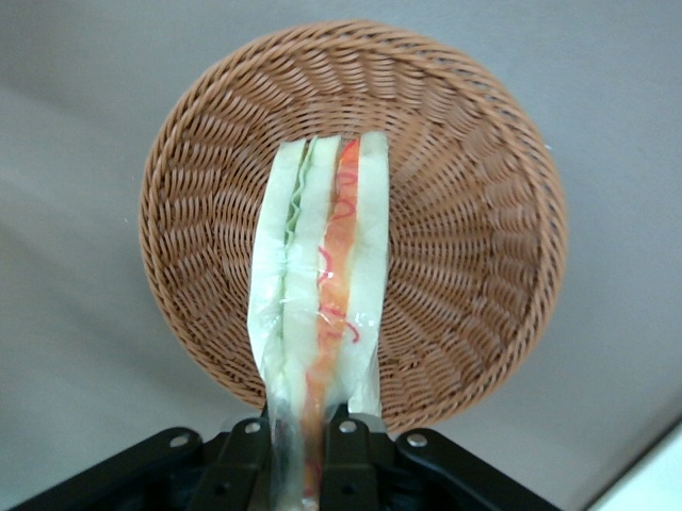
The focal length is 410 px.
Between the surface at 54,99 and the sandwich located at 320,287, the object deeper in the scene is the surface at 54,99.
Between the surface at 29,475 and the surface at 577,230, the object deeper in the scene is the surface at 29,475.
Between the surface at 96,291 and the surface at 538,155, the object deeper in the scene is the surface at 96,291.
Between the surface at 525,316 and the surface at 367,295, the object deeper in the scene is the surface at 525,316.
